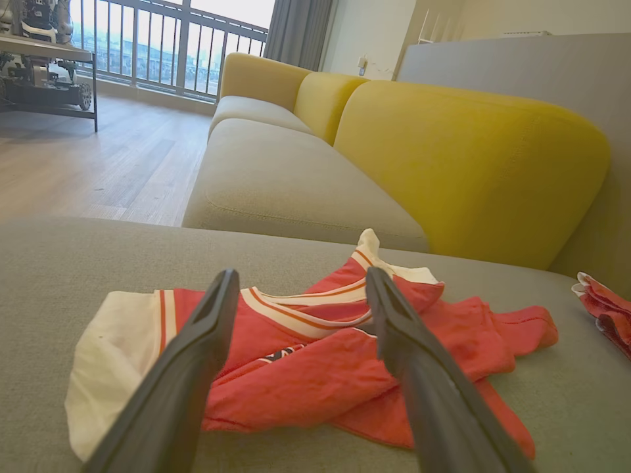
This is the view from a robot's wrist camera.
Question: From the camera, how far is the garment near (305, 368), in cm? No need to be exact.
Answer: approximately 21 cm

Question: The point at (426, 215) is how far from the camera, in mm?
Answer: approximately 871 mm

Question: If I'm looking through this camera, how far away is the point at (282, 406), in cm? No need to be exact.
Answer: approximately 19 cm

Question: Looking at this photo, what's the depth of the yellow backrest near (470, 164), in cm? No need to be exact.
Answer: approximately 76 cm

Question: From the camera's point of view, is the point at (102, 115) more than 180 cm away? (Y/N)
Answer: Y

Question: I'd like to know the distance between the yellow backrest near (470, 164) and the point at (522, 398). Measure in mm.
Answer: approximately 589 mm

